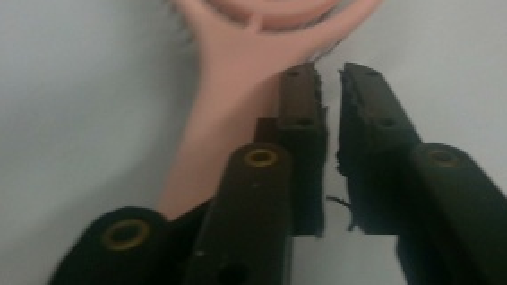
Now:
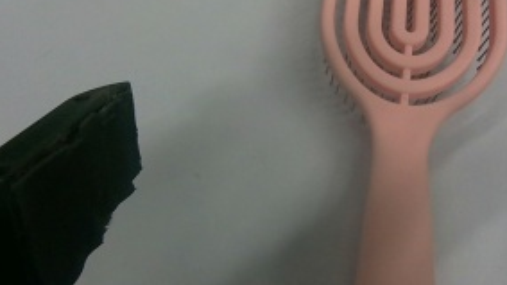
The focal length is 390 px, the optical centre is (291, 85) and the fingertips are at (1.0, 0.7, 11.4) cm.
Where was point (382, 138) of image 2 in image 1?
[213, 73]
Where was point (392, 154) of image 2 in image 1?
[224, 94]
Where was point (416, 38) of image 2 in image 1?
out of view
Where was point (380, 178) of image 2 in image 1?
[200, 124]
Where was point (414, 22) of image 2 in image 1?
out of view
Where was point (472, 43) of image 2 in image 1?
out of view
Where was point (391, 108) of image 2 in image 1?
[233, 33]
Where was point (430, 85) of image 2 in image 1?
[295, 6]
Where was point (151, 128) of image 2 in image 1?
out of view
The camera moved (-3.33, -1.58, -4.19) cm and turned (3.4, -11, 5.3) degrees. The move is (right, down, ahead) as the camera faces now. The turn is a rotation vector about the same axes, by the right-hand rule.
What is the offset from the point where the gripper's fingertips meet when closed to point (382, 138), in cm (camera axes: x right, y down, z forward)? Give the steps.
In image 1: (213, 73)
Lens distortion: small
With the camera's turn undone = (213, 73) rotated by (-3.4, 11, -5.3) degrees = (289, 100)
Parallax in x = 289 - 382 = -93 px
Pixels from centre = 289 - 291 = -2 px
Depth = (focal length * move right - pixels from centre * move ahead) / parallax = (390 * (-3.33) - (-2) * (-4.19)) / (-93) = (-1298.7 - 8.38) / (-93) = -1307.08 / (-93) = 14.1 cm
Right of the camera = (x - centre x) * depth / focal length = (382 - 291) * 14.1 / 390 = 3.3 cm
Down from the camera = (y - centre y) * depth / focal length = (138 - 85) * 14.1 / 390 = 1.9 cm
Offset = (right, down, depth) - fingertips = (3.3, 1.9, 14.1) - (1.0, 0.7, 11.4) = (2.3, 1.2, 2.7) cm
Between the fingers? no
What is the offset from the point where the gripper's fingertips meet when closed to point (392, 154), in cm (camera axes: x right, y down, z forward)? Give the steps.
In image 1: (224, 94)
Lens distortion: small
With the camera's turn undone = (224, 94) rotated by (-3.4, 11, -5.3) degrees = (302, 120)
Parallax in x = 302 - 392 = -90 px
Pixels from centre = 302 - 291 = 11 px
Depth = (focal length * move right - pixels from centre * move ahead) / parallax = (390 * (-3.33) - 11 * (-4.19)) / (-90) = (-1298.7 - (-46.09)) / (-90) = -1252.61 / (-90) = 13.9 cm
Right of the camera = (x - centre x) * depth / focal length = (392 - 291) * 13.9 / 390 = 3.6 cm
Down from the camera = (y - centre y) * depth / focal length = (154 - 85) * 13.9 / 390 = 2.5 cm
Offset = (right, down, depth) - fingertips = (3.6, 2.5, 13.9) - (1.0, 0.7, 11.4) = (2.6, 1.8, 2.5) cm
Between the fingers? no
